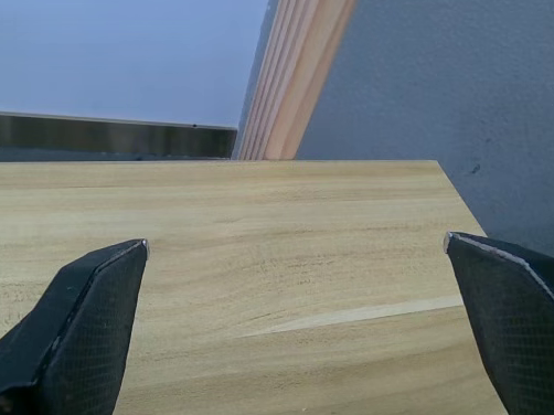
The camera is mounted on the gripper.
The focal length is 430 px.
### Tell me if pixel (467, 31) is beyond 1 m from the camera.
no

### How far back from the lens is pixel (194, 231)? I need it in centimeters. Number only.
18.0

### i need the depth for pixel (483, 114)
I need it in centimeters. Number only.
62.7

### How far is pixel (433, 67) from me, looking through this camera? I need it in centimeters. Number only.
56.8

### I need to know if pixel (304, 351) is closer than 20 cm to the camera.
yes

